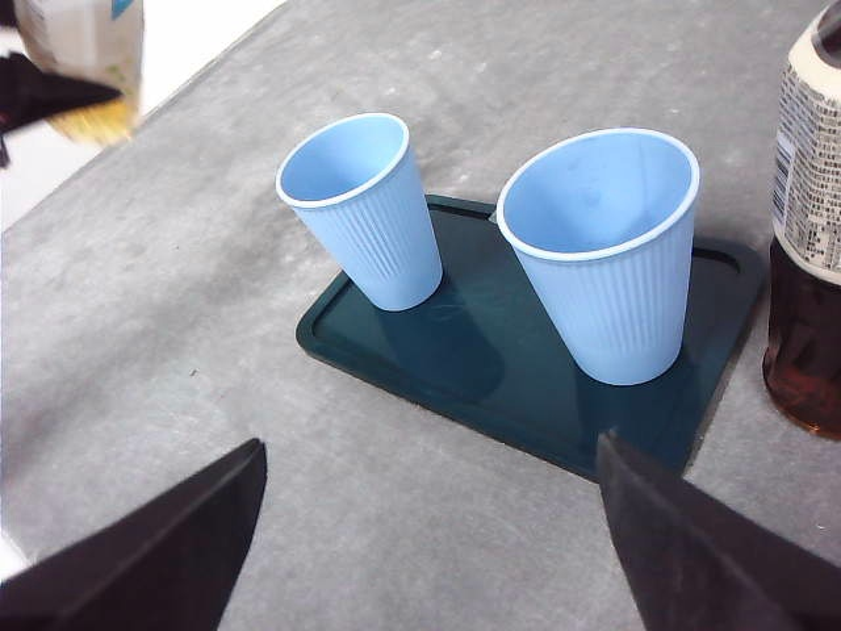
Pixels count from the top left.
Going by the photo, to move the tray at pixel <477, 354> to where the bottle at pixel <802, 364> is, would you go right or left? right
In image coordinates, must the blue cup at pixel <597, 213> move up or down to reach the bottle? down
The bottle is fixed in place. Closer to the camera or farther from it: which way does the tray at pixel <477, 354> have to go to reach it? closer
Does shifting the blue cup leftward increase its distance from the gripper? no
